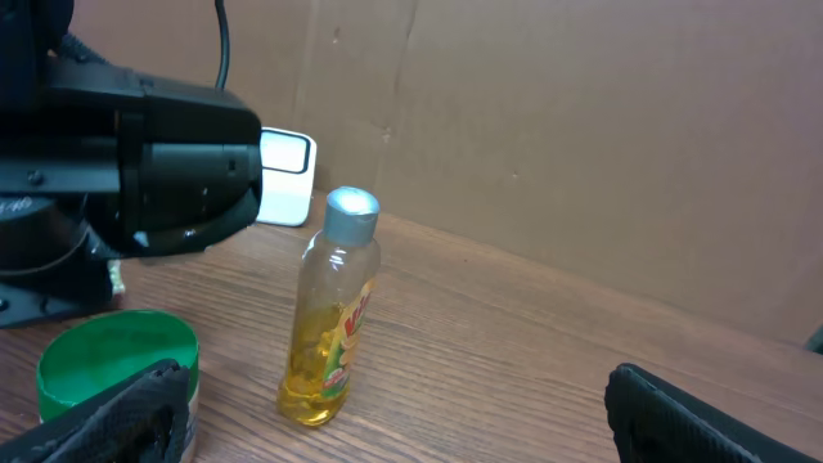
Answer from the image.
Straight-line range from the fingertips to the yellow bottle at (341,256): 15 centimetres.
